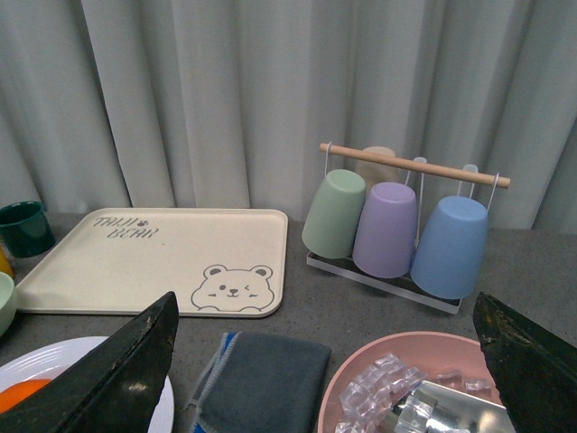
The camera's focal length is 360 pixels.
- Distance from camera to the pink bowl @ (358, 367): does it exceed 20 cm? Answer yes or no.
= yes
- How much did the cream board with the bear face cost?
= The photo can't tell me what the board cost.
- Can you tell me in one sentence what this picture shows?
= A dark tabletop in front of a pale curtain holds a cream board with a bear face, pastel cups on a rack, a folded dark cloth, a white plate and a pink bowl with things in it, with dark gripper fingers at the edges.
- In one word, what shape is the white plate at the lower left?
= Round
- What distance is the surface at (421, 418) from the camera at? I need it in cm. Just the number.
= 28.1
